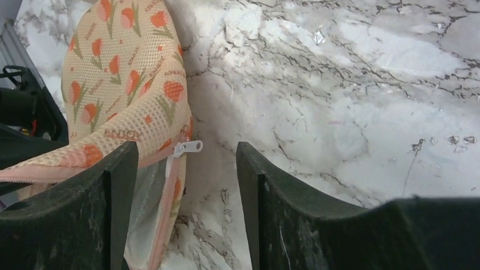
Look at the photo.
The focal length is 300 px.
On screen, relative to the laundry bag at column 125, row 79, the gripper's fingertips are lower.
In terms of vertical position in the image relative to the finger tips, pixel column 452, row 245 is further down.
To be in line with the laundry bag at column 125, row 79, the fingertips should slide 6 cm left.
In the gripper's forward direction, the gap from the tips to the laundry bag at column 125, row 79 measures 13 cm.
